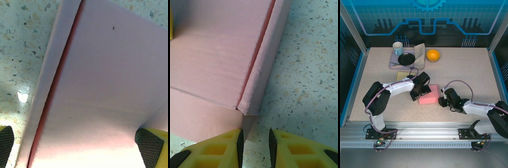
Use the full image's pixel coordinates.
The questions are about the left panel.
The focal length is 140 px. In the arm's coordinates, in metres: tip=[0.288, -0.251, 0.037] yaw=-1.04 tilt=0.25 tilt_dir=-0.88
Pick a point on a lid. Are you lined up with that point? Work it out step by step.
Lid: pixel (112, 80)
Where the gripper would land: (70, 119)
Error right in the image ≈ 0.033 m
Error up in the image ≈ 0.029 m
Image right, in the arm's axes = (cos(yaw), sin(yaw)) = (cos(-1.04), sin(-1.04)) = (0.506, -0.862)
Image up, in the arm's axes = (-sin(yaw), cos(yaw)) = (0.862, 0.506)
Move = error right × image right + error up × image up = 0.033 × (0.506, -0.862) + 0.029 × (0.862, 0.506) = (0.042, -0.014) m
Target = tip + move = (0.288, -0.251) + (0.042, -0.014) = (0.330, -0.265) m
Distance to move = √(0.042² + (-0.014)²) = 0.044 m
Lined up (within 0.02 m)? 0.044 ≥ 0.02, so no
